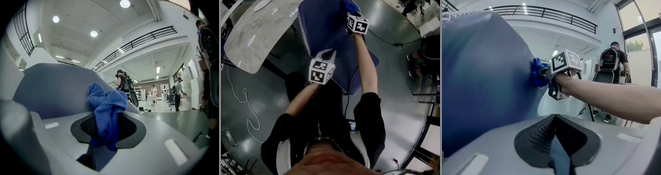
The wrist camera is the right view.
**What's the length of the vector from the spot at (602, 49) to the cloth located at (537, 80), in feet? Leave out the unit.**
10.8

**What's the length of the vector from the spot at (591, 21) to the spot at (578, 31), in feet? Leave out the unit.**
4.5

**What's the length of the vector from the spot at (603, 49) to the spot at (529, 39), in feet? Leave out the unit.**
12.0

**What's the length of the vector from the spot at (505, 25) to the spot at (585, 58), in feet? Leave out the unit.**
14.0

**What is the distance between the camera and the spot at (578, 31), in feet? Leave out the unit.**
6.8

